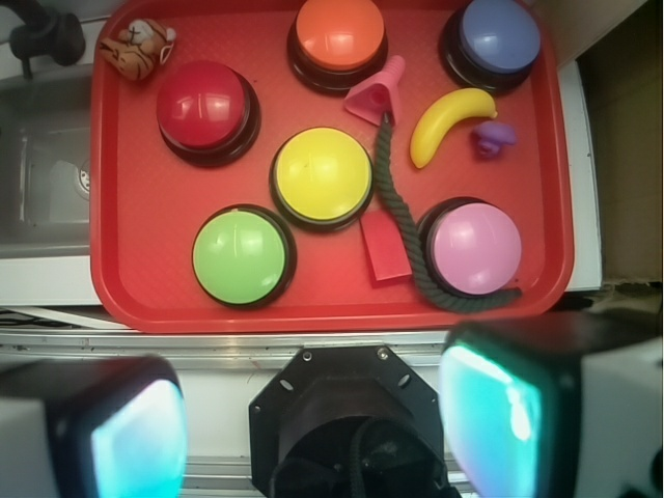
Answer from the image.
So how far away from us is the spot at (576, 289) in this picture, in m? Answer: 0.299 m
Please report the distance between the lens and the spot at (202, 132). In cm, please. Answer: 27.4 cm
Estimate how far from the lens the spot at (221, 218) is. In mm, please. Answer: 268 mm
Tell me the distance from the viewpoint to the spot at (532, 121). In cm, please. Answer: 30.0 cm
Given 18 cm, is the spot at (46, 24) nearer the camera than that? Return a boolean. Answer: false
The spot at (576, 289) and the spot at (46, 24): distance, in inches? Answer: 21.8 in
